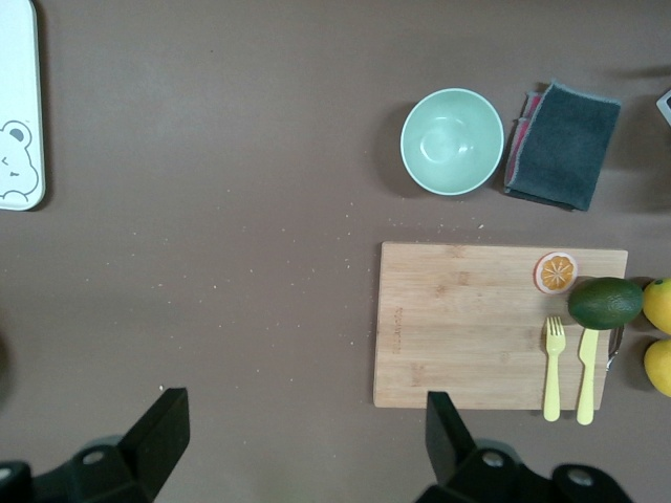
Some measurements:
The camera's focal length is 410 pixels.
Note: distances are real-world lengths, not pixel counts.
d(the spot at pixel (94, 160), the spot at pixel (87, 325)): 0.23 m
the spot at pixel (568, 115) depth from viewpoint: 0.50 m
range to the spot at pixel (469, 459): 0.11 m
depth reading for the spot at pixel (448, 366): 0.56 m
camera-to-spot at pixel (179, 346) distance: 0.57 m
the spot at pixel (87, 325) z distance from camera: 0.56 m
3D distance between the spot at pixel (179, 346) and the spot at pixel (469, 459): 0.53 m
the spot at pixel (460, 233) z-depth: 0.54 m
